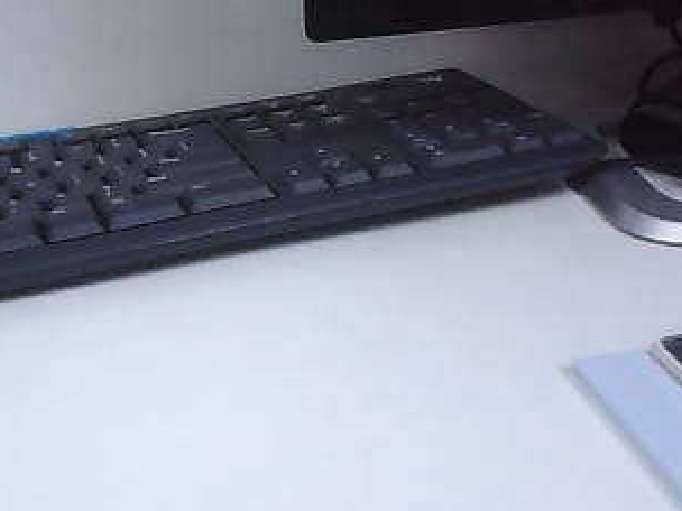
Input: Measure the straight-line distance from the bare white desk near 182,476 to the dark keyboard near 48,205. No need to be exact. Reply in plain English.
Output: distance from the bare white desk near 182,476 to the dark keyboard near 48,205 is roughly 161 mm
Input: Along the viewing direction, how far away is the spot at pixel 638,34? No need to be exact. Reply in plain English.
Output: As far as I can tell, the spot at pixel 638,34 is 584 mm from the camera.
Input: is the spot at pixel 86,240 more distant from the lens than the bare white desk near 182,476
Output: yes
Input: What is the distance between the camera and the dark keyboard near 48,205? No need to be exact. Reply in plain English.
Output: The range from the camera to the dark keyboard near 48,205 is 402 mm.
